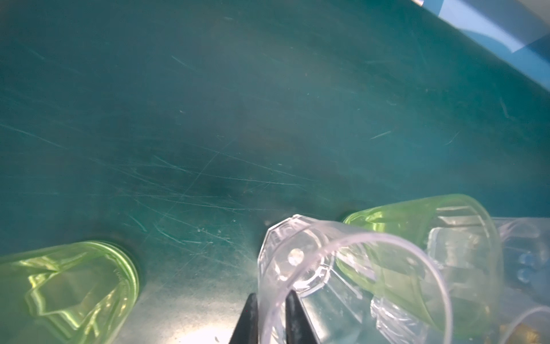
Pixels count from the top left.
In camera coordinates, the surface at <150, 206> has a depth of 0.138m.
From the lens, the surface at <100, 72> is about 0.129m away.
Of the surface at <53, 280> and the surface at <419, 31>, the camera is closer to the surface at <53, 280>.
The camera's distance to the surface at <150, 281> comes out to 0.138m.
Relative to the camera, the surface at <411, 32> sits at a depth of 0.194m.
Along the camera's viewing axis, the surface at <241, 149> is 0.153m out.
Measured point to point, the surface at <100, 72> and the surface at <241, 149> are 0.104m apart.
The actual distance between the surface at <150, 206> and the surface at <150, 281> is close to 0.050m.
